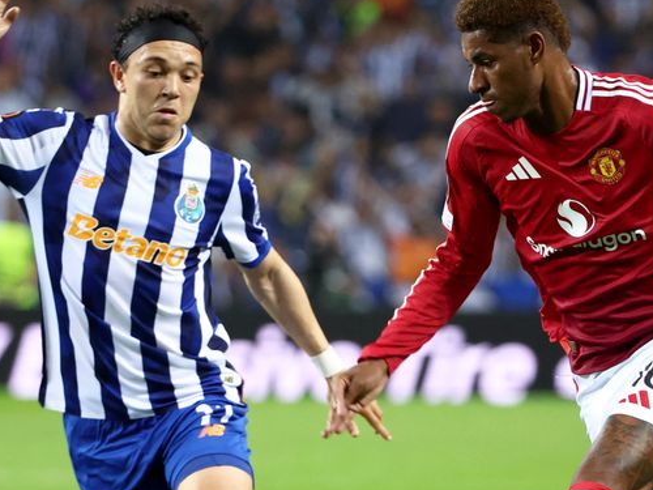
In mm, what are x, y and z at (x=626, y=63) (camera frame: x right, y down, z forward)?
(3451, -2090, 35597)

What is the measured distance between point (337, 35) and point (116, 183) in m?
27.5

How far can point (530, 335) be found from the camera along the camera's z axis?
28.5 metres

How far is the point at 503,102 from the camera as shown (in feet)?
34.0

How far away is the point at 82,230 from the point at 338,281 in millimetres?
20412

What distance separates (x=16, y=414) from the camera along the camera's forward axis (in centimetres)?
2715

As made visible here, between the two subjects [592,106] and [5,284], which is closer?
[592,106]

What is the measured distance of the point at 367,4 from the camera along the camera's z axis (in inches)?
1525

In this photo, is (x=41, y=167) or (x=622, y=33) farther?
(x=622, y=33)

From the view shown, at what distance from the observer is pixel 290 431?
82.6 feet

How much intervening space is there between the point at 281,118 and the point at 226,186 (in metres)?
24.3

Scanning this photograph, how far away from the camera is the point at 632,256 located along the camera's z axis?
1061 cm

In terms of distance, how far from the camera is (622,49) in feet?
119

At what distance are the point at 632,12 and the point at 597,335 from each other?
88.0 ft

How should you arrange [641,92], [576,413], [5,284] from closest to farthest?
[641,92] < [576,413] < [5,284]

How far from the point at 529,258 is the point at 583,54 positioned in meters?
25.2

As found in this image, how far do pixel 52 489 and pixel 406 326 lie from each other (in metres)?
9.16

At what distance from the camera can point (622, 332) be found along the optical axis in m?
10.7

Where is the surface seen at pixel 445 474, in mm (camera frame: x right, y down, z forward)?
(816, 1570, 21136)

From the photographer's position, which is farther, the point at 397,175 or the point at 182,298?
the point at 397,175

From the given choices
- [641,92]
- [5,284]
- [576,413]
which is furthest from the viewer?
[5,284]

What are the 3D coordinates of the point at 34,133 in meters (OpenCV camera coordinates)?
(-1.05, -0.40, 11.14)

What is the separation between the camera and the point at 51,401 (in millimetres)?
11079
